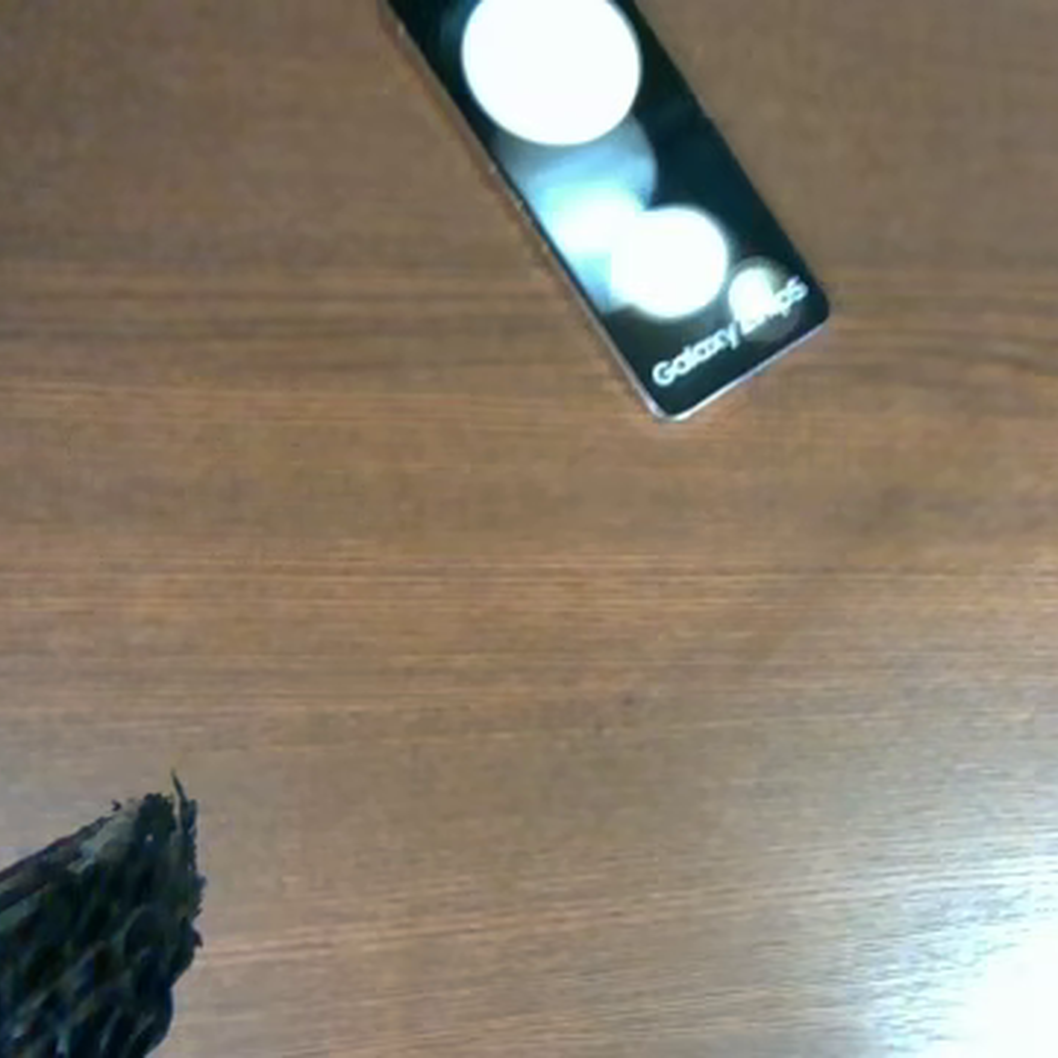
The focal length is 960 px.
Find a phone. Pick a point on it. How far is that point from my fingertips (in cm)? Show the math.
Where the fingertips would meet: pixel (649, 868), depth ≈ 9.5 cm
Phone: pixel (571, 98), depth ≈ 30.2 cm
Forward = object depth - fingertip depth = 30.2 - 9.5 = 20.7 cm
Right of the fingertips ≈ -2.7 cm
Down from the fingertips ≈ -17.1 cm
Distance = √(forward² + right² + down²) = √(20.7² + (-2.7)² + (-17.1)²) = 27.0 cm
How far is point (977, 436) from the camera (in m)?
0.329
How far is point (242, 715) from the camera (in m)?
0.276
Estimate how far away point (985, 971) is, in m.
0.314
